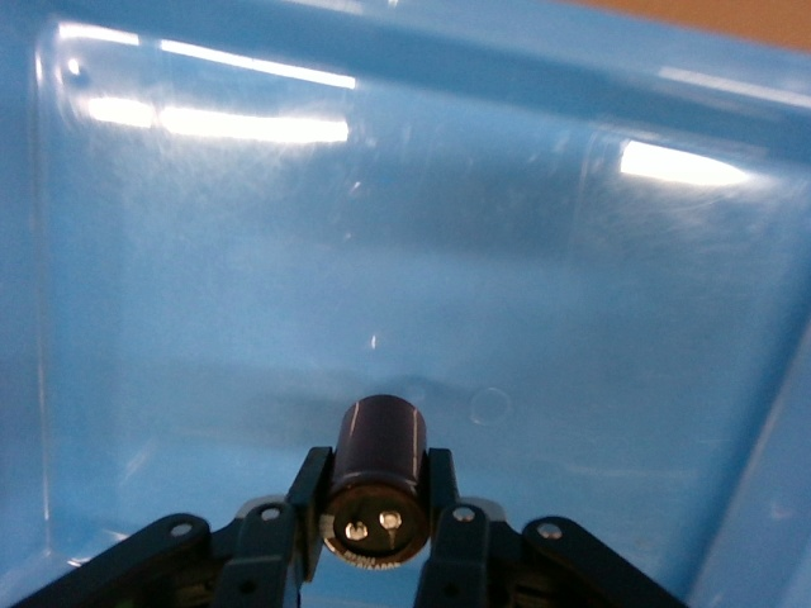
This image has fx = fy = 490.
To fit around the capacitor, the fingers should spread 2.4 cm.
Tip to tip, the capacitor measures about 5.5 cm.
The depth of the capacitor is 13.2 cm.
